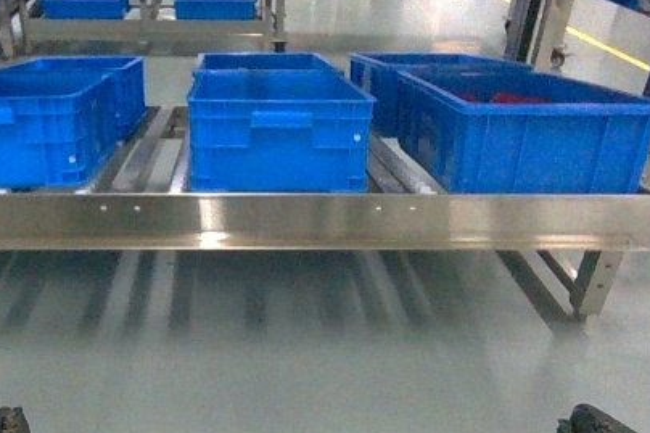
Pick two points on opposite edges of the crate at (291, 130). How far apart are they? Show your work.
Actual size ≈ 30.1 cm
Endpoints: (190, 130), (369, 130)
Size in the image = 369 − 190 = 179 px
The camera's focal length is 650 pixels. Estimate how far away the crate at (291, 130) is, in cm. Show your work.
Depth = focal length × actual size / size in the image = 650 × 30.1 / 179 = 109.3 cm
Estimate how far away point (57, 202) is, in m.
1.083
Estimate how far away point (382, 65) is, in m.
1.519
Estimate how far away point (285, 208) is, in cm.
109.6
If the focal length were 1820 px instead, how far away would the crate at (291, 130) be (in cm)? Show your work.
Depth = focal length × actual size / size in the image = 1820 × 30.1 / 179 = 306.0 cm
